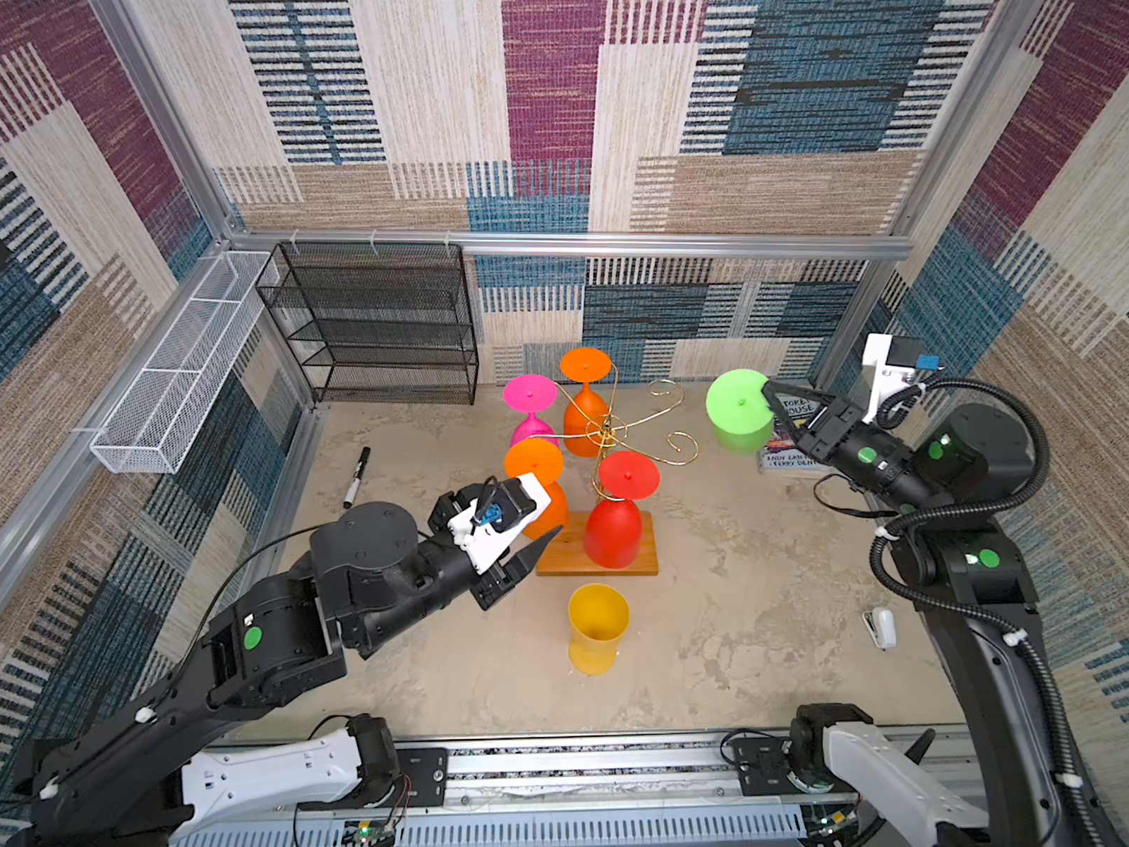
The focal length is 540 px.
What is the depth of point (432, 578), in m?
0.435
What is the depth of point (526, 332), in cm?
116.6
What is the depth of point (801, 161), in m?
0.888
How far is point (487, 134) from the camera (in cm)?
83.7
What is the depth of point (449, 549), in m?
0.453
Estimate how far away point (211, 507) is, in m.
0.908
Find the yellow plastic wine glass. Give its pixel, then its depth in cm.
(599, 615), 79.3 cm
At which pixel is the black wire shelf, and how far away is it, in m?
(363, 322), 1.129 m
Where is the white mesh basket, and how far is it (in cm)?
(173, 393), 75.2 cm
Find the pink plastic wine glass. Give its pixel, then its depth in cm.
(531, 394), 75.4 cm
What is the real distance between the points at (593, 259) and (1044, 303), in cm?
67.6
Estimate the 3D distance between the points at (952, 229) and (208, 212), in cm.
122.4
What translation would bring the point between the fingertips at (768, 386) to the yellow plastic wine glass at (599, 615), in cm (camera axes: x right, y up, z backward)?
-16.8, -31.9, -19.6
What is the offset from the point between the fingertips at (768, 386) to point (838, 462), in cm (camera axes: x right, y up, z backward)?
4.6, -8.2, 5.9
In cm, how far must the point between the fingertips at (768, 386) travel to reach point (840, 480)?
12.4
